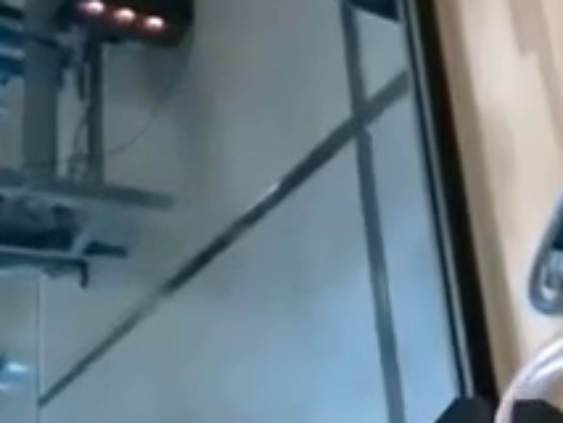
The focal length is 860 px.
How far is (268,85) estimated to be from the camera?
306.3 cm

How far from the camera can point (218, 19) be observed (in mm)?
3547

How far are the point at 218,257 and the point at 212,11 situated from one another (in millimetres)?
1040

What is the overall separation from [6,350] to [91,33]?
2.47 meters

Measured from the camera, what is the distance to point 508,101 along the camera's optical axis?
0.54 meters

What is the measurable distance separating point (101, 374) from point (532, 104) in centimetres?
389.0

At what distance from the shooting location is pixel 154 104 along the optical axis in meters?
4.07

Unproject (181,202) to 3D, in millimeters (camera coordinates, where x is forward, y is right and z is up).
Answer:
(3613, -387, 30)

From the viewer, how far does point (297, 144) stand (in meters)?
2.79

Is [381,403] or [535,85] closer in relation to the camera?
[535,85]

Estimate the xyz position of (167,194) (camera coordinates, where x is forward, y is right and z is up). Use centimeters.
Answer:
(375.0, -45.5, 6.3)

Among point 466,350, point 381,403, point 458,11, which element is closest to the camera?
point 466,350

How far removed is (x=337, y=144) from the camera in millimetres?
2567

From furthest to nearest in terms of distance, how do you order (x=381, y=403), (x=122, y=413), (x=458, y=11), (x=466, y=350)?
(x=122, y=413)
(x=381, y=403)
(x=458, y=11)
(x=466, y=350)

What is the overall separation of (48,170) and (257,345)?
146.7cm

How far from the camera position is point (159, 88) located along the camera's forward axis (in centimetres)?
402.5

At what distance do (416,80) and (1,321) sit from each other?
5.33 meters

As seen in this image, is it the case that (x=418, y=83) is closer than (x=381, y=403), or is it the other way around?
(x=418, y=83)

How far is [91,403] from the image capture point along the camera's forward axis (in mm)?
4290

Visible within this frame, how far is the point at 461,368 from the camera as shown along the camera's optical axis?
1.700ft

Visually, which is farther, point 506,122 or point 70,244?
point 70,244

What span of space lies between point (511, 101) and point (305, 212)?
2.15 meters

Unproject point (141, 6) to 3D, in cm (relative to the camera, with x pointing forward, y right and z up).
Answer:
(378.5, -55.0, 83.1)
